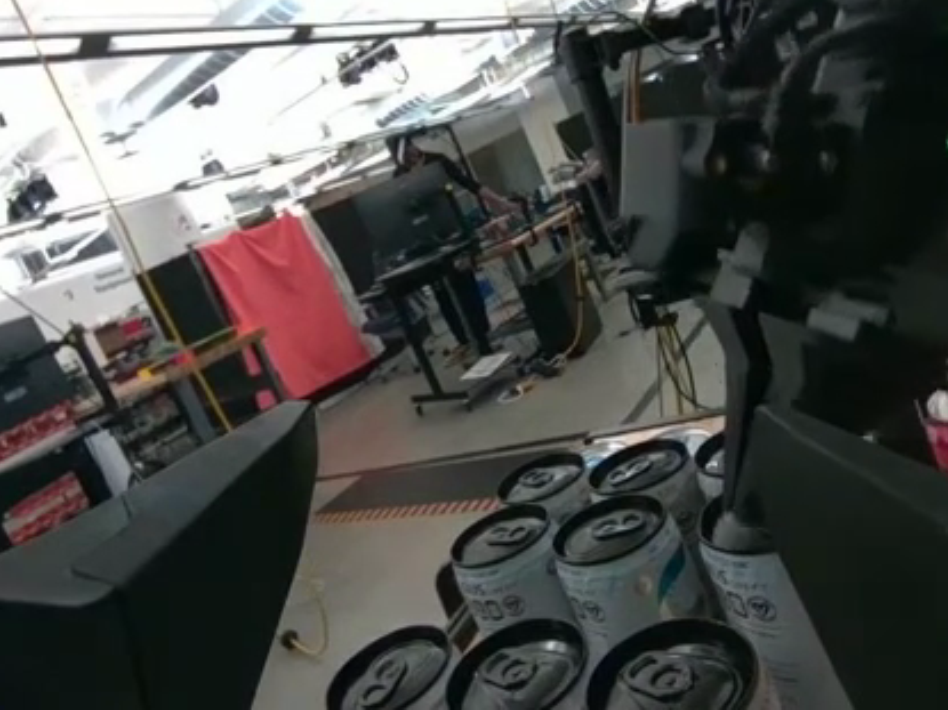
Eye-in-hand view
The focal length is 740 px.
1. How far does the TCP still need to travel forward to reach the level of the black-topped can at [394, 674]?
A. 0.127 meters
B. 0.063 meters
A
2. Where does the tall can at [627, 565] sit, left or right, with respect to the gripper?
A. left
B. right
B
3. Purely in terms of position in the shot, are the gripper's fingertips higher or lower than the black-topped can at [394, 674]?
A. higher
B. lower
A
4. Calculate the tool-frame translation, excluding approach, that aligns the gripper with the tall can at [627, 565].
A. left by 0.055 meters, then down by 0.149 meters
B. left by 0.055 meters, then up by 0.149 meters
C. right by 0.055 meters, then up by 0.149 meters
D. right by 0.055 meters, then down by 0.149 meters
D
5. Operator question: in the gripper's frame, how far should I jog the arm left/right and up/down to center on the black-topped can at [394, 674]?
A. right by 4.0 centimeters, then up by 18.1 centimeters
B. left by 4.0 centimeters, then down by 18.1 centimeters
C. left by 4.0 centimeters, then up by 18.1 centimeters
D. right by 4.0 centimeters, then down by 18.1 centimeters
B
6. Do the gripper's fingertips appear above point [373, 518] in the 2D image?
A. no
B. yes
B
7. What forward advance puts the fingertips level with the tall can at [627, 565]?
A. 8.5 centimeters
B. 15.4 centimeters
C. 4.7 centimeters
B
